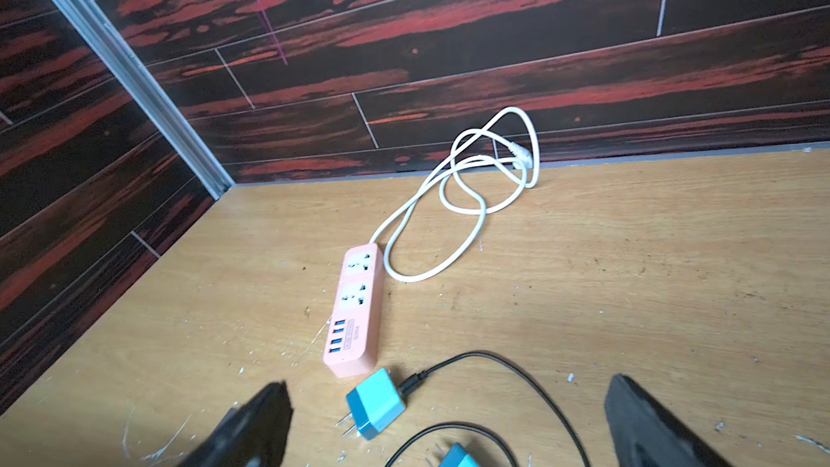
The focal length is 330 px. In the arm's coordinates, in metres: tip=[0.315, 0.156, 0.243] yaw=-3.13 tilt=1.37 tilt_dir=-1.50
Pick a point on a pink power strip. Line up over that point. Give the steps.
Pink power strip: at (350, 355)
Going straight down, the gripper lands: below the picture
Gap right in the picture ~ -0.153 m
Gap up in the picture ~ 0.140 m
Picture right, in the arm's axes = (cos(yaw), sin(yaw)) = (cos(-3.13), sin(-3.13)) = (-1.000, -0.012)
Picture up, in the arm's axes = (-sin(yaw), cos(yaw)) = (0.012, -1.000)
Move = gap right * picture right + gap up * picture up = -0.153 * (-1.000, -0.012) + 0.140 * (0.012, -1.000) = (0.155, -0.138) m
New position = tip + move = (0.315, 0.156) + (0.155, -0.138) = (0.470, 0.018) m
Length of the move = sqrt(0.155**2 + (-0.138)**2) = 0.208 m
Lined up before the move (within 0.02 m)? 0.208 >= 0.02, so no
